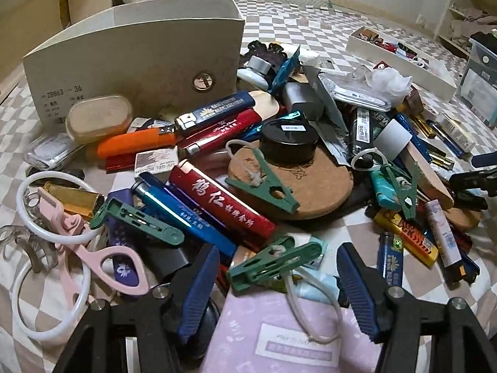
Question: After the wrist spins the camera half a turn around its viewing axis, where would the green clothespin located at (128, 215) be relative to the red lighter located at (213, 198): left or right?
Answer: right

Question: If a robot that mixes up left and right were told to grab the one on the right in this view, which of the red lighter or the green clothespin would it grab?
Answer: the green clothespin

